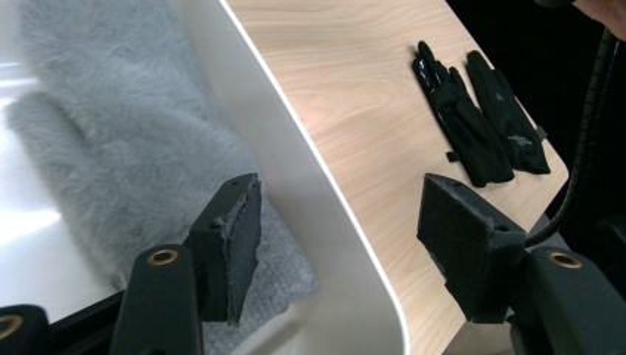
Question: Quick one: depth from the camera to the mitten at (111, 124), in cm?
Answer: The estimated depth of the mitten at (111, 124) from the camera is 15.1 cm.

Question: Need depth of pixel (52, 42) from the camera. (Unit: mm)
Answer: Seen from the camera, pixel (52, 42) lies at a depth of 154 mm.

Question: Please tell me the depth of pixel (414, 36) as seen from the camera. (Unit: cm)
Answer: The estimated depth of pixel (414, 36) from the camera is 47.4 cm.

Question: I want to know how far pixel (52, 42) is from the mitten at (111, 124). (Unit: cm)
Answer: The distance separating pixel (52, 42) and the mitten at (111, 124) is roughly 5.1 cm.

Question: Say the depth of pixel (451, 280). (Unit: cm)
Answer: Along the camera's viewing axis, pixel (451, 280) is 8.4 cm out.

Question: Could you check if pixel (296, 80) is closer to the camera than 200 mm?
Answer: nope

